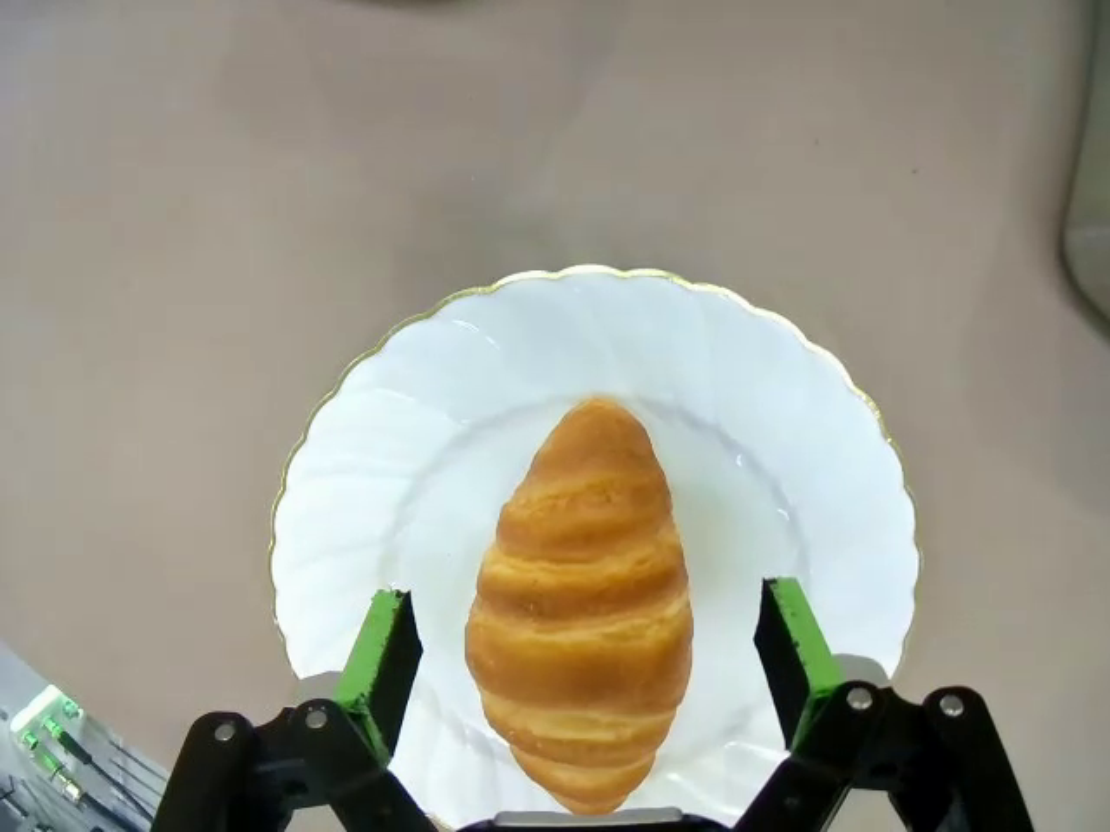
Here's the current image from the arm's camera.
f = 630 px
How broad is the bread? roughly 6.5 centimeters
In three-dimensional space, how far apart are the bread at (x=581, y=598) and the round white plate at (x=418, y=451)? roughly 7.0 centimeters
Hey, which is nearer the camera, the bread or the round white plate? the bread
